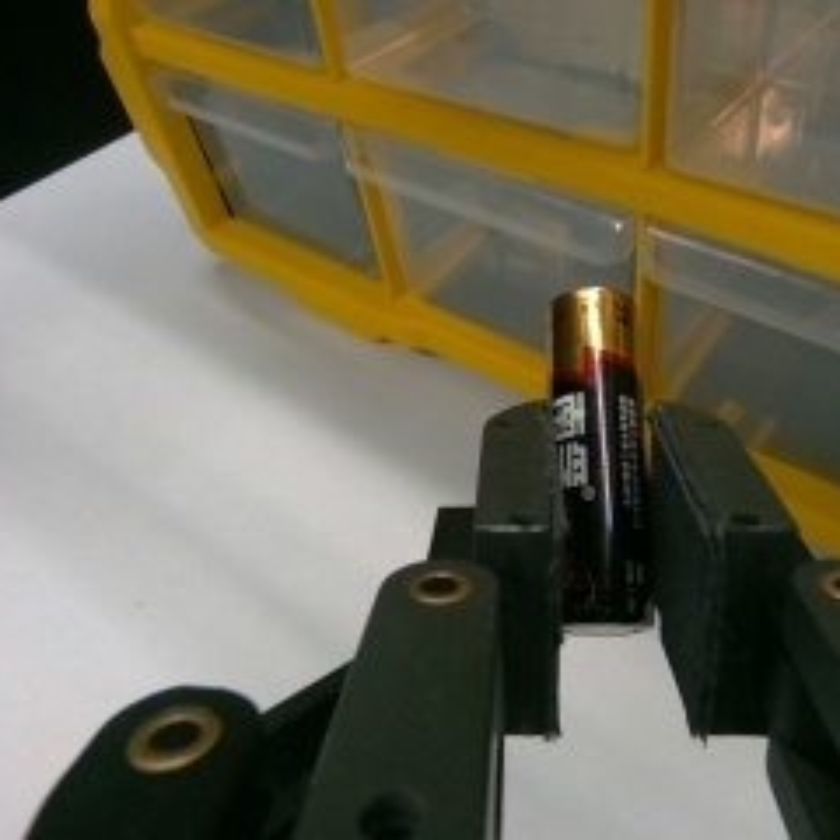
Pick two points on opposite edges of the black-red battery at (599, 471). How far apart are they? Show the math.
Actual size ≈ 4.2 cm
Endpoints: (588, 288), (609, 626)
Size in pixels = sqrt((609 - 588)^2 + (626 - 288)^2) = 339 px
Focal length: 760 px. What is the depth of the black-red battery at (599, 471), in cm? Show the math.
Depth = focal length * actual size / size in pixels = 760 * 4.2 / 339 = 9.4 cm
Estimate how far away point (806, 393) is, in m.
0.23
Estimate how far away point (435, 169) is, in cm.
24.9
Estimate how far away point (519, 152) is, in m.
0.23
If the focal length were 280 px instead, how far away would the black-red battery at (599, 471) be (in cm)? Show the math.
Depth = focal length * actual size / size in pixels = 280 * 4.2 / 339 = 3.5 cm
